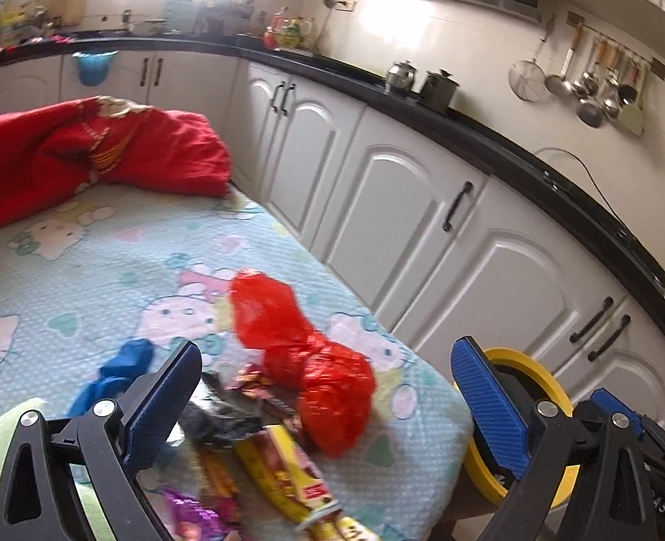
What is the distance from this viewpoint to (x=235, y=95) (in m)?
1.243

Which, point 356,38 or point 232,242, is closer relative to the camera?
point 232,242

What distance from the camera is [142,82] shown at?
937 mm

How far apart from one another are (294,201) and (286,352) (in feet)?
3.084

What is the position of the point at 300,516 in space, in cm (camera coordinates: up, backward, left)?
(-14.7, -14.0, 1.7)

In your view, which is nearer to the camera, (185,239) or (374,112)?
(185,239)

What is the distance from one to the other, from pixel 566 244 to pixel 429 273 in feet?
1.159

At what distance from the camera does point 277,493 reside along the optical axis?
5.77 inches

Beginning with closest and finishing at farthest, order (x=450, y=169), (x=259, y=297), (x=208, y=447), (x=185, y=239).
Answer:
(x=208, y=447) → (x=259, y=297) → (x=185, y=239) → (x=450, y=169)

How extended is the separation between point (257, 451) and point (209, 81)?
147.8 cm

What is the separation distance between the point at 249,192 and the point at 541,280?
119.2cm

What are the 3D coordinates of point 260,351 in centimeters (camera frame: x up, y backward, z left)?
(-6.7, -24.2, 5.9)

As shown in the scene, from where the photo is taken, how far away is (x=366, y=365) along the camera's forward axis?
0.705 ft

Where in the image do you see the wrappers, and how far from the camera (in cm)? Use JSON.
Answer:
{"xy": [317, 492], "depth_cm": 15.2}

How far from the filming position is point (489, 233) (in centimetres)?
60.9

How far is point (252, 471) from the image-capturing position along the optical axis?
159 mm

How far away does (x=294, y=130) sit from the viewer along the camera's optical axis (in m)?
1.010

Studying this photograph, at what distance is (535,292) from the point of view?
1.813ft
